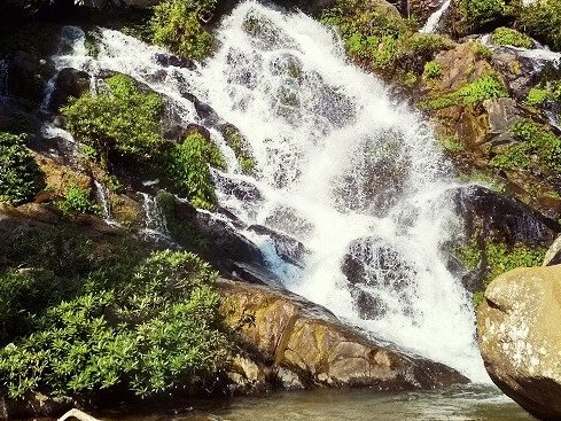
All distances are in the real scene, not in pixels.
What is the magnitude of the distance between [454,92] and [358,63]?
3.88 metres

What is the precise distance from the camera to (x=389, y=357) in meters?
11.3

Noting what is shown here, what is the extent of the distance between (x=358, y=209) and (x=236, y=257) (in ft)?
14.4

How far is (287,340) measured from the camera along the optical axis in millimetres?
11644

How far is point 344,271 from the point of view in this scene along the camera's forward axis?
15248 millimetres

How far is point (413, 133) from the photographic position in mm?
20892

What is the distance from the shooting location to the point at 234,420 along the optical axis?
29.5 ft

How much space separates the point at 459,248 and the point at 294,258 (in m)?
3.43

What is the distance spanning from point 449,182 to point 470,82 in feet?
15.0

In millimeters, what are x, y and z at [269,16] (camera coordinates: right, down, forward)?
(-375, -6421, 25716)

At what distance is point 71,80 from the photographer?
19.9m

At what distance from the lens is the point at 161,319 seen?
1017 cm

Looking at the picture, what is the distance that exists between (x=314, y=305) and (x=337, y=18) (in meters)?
15.8

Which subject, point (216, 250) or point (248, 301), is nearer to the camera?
point (248, 301)

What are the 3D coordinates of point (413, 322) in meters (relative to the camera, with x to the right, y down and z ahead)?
(2.44, 2.06, 14.11)

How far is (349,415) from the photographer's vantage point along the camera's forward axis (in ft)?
29.9

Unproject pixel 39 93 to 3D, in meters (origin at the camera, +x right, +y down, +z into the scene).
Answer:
(-5.99, -2.91, 19.53)

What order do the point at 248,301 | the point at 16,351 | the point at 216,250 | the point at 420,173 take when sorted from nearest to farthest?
the point at 16,351 → the point at 248,301 → the point at 216,250 → the point at 420,173

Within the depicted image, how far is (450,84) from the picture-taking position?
2249 cm

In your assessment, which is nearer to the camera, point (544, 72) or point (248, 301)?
point (248, 301)

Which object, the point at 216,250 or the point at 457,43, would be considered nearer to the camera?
the point at 216,250

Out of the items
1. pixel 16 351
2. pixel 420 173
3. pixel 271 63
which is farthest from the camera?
pixel 271 63

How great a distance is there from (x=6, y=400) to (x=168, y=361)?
6.33 feet
